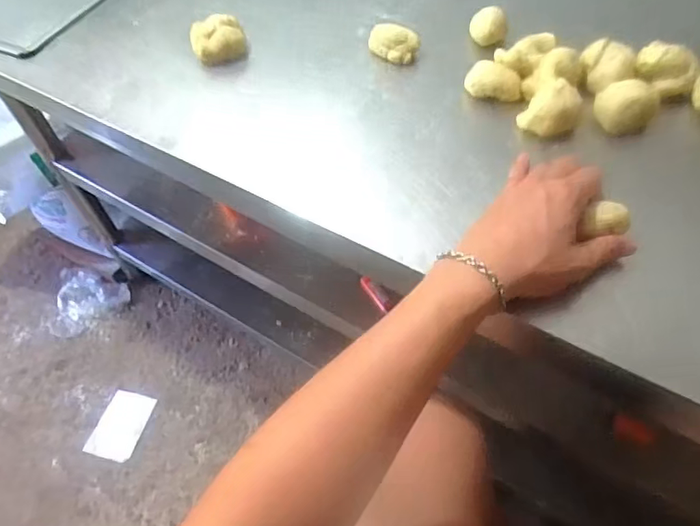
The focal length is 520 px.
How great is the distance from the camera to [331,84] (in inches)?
22.80

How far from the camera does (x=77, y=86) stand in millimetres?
614

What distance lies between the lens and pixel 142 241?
1.227 metres

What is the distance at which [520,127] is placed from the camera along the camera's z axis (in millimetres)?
525

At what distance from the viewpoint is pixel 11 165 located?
1064 millimetres

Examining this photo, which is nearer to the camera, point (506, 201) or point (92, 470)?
point (506, 201)

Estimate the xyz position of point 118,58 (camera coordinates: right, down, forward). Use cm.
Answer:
(-28.0, -24.7, 63.1)

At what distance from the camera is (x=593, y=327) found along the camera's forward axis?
408 millimetres

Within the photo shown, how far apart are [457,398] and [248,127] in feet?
1.536

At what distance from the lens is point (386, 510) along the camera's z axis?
51.7 cm

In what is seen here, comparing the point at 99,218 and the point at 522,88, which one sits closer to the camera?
the point at 522,88

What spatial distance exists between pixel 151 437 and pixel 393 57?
95.9 cm

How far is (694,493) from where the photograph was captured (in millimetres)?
751

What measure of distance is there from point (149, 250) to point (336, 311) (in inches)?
24.94

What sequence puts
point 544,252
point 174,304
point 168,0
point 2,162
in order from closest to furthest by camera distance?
point 544,252 < point 168,0 < point 2,162 < point 174,304

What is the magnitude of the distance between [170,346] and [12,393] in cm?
36.8

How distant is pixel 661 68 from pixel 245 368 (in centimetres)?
101.6

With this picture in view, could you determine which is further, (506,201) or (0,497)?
(0,497)

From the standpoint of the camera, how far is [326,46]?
2.032ft

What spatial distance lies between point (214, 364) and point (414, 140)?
0.899 meters

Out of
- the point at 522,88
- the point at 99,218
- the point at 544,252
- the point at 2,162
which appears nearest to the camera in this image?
the point at 544,252

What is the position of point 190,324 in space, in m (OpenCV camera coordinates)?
(-0.398, 0.154, 1.304)

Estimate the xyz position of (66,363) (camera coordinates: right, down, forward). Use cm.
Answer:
(-69.1, 24.5, 126.8)
